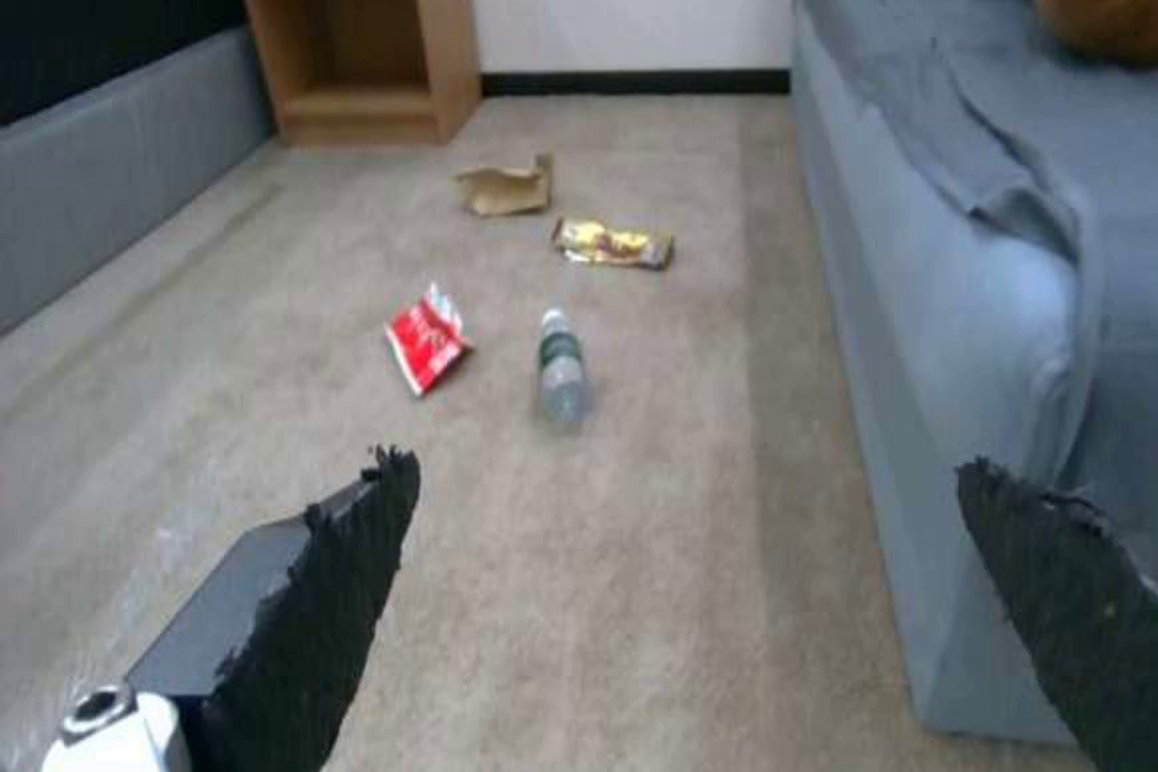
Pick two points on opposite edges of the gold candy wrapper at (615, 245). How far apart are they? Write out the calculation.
Actual size ≈ 21.0 cm
Edge pixels: (552, 235), (672, 255)
Size in pixels = √((672 − 552)² + (255 − 235)²) = 122 px
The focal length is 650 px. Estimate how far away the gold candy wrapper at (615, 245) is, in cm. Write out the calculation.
Distance = focal length × actual size ÷ size in pixels = 650 × 21.0 ÷ 122 = 111.9 cm
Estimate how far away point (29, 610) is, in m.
0.62
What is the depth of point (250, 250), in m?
1.14
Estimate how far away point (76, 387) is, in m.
0.87
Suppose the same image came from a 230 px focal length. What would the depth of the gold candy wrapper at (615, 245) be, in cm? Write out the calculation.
Distance = focal length × actual size ÷ size in pixels = 230 × 21.0 ÷ 122 = 39.6 cm
